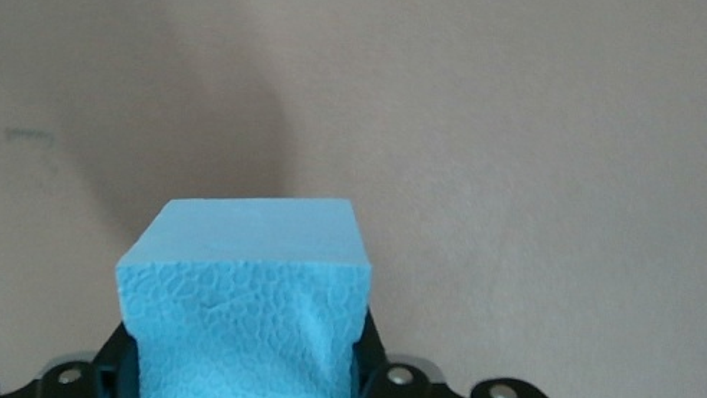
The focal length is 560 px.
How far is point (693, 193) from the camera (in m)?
0.229
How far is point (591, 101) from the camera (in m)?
0.223
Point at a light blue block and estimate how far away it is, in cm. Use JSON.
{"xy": [245, 290], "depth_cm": 12.7}
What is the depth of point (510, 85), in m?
0.222
